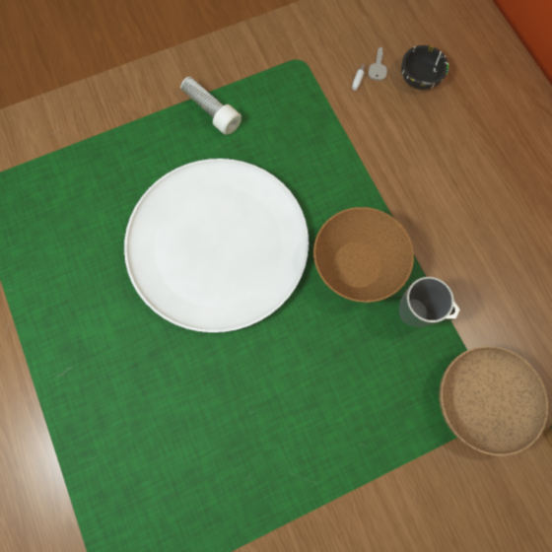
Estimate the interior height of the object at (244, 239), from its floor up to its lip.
Approx. 1.4 cm.

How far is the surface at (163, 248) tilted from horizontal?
Approx. 0 degrees.

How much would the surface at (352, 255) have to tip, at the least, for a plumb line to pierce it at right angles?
Approx. 0 degrees.

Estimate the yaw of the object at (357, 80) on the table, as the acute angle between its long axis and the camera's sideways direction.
Approx. 69 degrees.

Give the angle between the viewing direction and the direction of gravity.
Approx. 16 degrees.

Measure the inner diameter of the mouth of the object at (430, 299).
Approx. 4.3 cm.

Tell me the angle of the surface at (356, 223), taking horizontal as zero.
Approx. 58 degrees.

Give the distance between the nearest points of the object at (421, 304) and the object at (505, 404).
Approx. 4.3 cm.

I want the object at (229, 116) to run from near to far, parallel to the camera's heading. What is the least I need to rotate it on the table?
Approx. 46 degrees.

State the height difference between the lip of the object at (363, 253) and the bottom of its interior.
Approx. 4.0 cm.

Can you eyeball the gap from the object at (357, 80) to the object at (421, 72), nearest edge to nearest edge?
Approx. 4.6 cm.

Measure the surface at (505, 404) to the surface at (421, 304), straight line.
Approx. 13.7 cm.

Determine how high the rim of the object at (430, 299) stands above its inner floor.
Approx. 6.2 cm.

